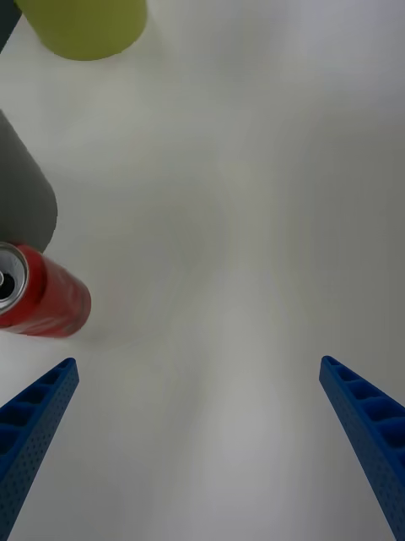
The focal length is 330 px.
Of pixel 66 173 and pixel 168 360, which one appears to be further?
pixel 66 173

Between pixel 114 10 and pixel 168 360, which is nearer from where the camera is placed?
pixel 168 360

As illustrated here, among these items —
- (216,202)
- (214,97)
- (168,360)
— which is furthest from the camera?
(214,97)

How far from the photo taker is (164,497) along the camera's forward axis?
29.7 centimetres

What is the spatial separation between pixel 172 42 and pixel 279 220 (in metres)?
0.294

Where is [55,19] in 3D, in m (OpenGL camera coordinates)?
(-0.169, 0.293, -0.381)

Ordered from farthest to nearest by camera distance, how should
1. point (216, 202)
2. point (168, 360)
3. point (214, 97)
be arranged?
point (214, 97) > point (216, 202) > point (168, 360)

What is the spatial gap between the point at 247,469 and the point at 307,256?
0.220m

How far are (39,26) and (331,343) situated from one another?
19.74 inches

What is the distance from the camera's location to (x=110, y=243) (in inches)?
14.37

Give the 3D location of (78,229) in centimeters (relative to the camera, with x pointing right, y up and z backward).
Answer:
(-13.7, 4.8, -37.0)

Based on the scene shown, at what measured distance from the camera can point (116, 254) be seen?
36.1 cm

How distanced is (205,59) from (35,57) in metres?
0.228

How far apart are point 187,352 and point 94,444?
12.1 centimetres

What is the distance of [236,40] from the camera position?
44.9cm

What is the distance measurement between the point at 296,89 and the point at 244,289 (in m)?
0.277

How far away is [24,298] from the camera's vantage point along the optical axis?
0.226 metres

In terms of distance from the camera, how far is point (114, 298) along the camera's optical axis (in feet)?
1.140

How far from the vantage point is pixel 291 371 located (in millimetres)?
328

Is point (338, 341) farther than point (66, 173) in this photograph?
No

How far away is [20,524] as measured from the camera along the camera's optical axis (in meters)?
0.291

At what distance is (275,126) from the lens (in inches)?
16.14

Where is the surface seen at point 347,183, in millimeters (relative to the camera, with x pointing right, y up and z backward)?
(172, 105, -389)
